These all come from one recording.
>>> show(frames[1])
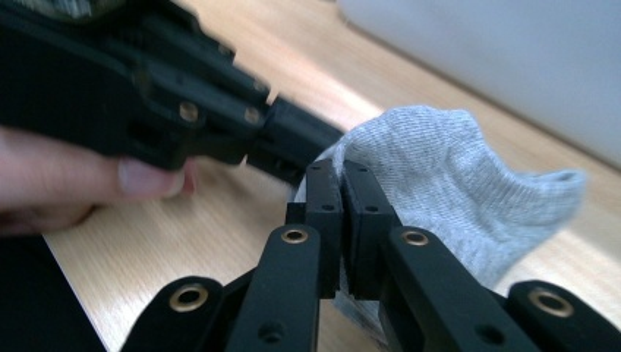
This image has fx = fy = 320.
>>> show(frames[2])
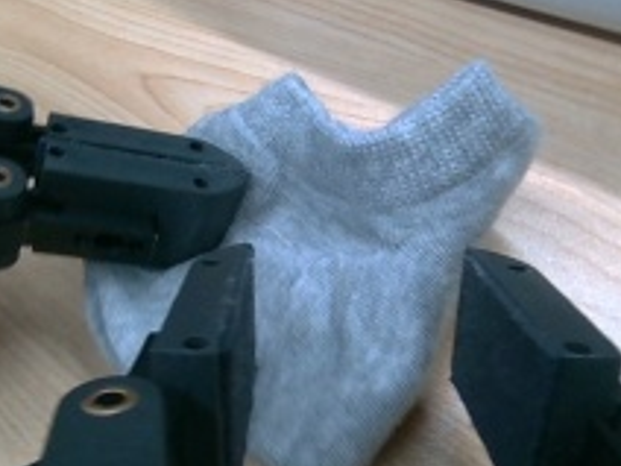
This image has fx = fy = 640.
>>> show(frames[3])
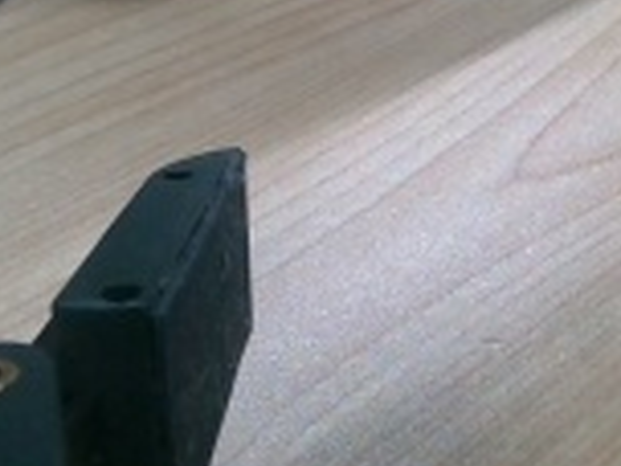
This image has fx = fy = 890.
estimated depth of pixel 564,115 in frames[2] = 155 millimetres
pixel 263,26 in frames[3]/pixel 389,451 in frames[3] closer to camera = Pixel 389,451 in frames[3]
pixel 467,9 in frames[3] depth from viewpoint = 176 millimetres
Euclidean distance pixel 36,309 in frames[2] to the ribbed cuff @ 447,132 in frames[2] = 111 millimetres
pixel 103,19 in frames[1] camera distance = 86 millimetres
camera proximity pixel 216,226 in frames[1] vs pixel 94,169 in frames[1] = Pixel 94,169 in frames[1]
